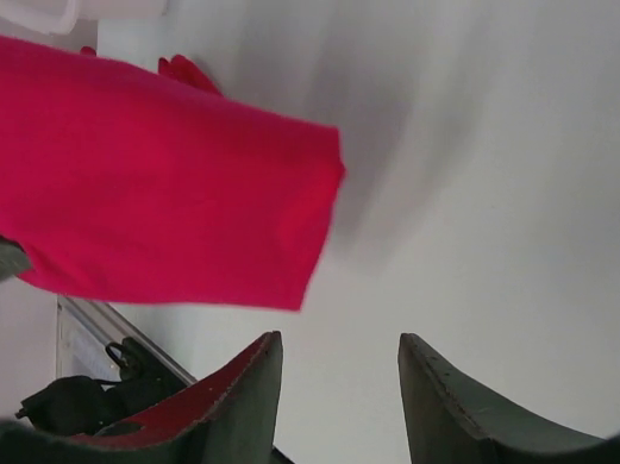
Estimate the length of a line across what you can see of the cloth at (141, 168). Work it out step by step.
Real size ≈ 11.7 cm
Endpoints: (125, 301), (154, 74)
Size in the image = √((154 - 125)² + (301 - 74)²) = 229 px
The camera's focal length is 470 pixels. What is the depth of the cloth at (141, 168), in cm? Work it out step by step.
Depth = focal length · real size / size in the image = 470 · 11.7 / 229 = 24.0 cm
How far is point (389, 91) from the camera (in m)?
0.339
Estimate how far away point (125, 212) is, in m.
0.226
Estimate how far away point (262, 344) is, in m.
0.130
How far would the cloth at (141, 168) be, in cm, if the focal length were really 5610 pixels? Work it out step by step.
Depth = focal length · real size / size in the image = 5610 · 11.7 / 229 = 286.6 cm
